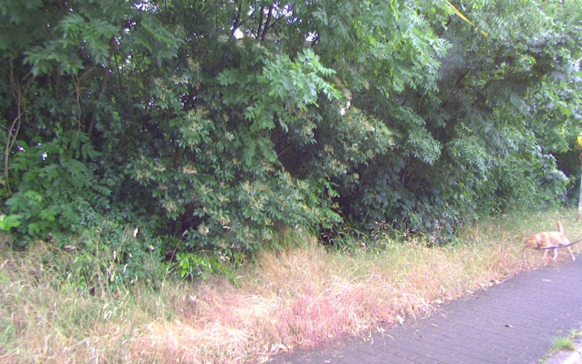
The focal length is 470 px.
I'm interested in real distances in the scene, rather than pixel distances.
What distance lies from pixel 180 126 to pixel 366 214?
5020 mm

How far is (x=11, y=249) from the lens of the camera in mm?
4015

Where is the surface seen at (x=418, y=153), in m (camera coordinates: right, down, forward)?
(1.82, -0.39, 6.90)

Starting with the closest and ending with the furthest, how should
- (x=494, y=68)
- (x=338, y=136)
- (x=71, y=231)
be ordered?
(x=71, y=231)
(x=338, y=136)
(x=494, y=68)

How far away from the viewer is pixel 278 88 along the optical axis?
3.65 meters

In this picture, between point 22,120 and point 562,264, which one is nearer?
point 22,120

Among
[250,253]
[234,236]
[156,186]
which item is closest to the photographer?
[156,186]

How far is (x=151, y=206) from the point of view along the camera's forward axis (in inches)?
200

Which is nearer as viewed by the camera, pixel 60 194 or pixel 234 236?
pixel 60 194

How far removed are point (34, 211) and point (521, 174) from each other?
11745mm

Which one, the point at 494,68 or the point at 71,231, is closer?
the point at 71,231

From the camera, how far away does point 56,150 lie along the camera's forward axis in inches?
164

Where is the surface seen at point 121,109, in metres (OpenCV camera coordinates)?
(-1.70, -0.70, 4.56)

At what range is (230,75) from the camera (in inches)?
174

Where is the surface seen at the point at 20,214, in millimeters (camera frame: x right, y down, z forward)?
(-2356, 275, 3881)

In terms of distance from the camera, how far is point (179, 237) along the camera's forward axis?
5.22 meters

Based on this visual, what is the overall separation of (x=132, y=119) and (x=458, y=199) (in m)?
7.82

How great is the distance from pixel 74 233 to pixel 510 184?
11.4 metres

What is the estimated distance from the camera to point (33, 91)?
178 inches

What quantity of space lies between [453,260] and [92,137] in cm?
478

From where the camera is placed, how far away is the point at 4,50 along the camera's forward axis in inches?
148

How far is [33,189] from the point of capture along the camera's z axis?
412 cm

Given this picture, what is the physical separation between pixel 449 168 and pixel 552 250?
2.43m
